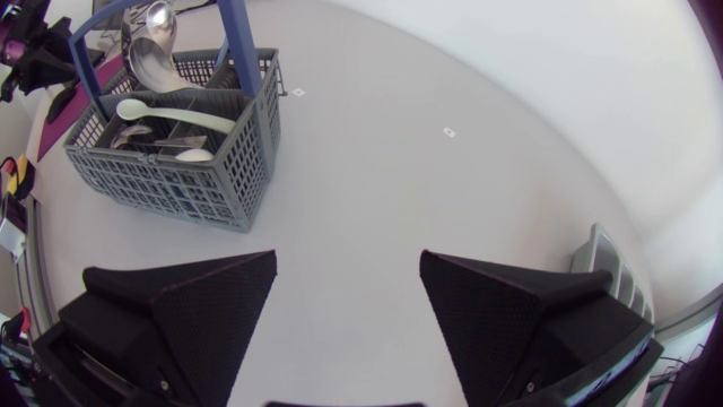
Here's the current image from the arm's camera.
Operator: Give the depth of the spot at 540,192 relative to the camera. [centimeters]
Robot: The camera is 32.3 centimeters from the spot at 540,192.
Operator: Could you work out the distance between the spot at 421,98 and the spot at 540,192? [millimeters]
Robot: About 247 millimeters, straight-line.
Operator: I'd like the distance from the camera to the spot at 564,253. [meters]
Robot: It's about 0.270 meters away.
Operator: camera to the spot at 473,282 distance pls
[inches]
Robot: Close to 2.9 inches.
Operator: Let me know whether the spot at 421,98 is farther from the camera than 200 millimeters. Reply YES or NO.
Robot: YES
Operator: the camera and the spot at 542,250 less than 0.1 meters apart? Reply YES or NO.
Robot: NO
